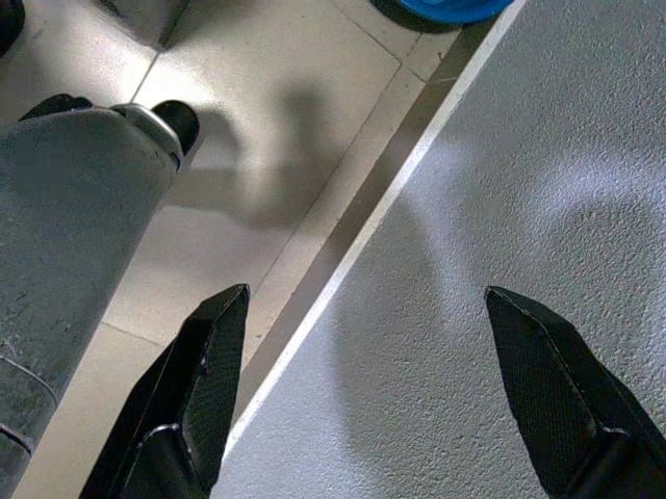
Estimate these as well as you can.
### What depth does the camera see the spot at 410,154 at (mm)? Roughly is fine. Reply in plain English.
In this image, the depth of the spot at 410,154 is roughly 586 mm.

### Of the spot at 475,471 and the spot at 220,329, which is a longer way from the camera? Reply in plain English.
In terms of distance to the camera, between the spot at 475,471 and the spot at 220,329 the larger belongs to the spot at 475,471.

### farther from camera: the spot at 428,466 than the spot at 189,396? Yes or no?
Yes.

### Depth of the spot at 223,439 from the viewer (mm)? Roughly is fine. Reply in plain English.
The spot at 223,439 has a depth from the camera of 85 mm.

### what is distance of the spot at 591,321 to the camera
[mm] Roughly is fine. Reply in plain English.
The camera's distance to the spot at 591,321 comes out to 270 mm.

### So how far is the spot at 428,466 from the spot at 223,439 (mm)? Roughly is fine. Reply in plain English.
Taking depth into account, the spot at 428,466 and the spot at 223,439 are 296 mm apart.

